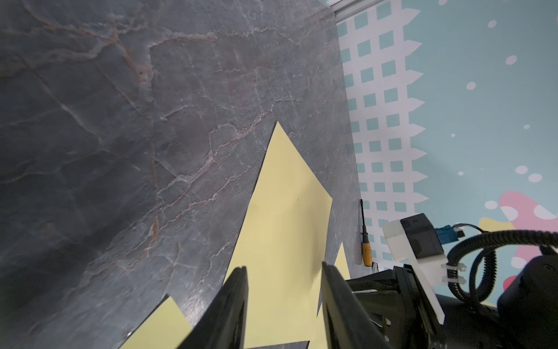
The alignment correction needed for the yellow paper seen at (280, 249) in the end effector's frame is 0.002 metres to the left and 0.076 metres down.
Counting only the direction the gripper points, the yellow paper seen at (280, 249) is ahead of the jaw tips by 0.087 metres.
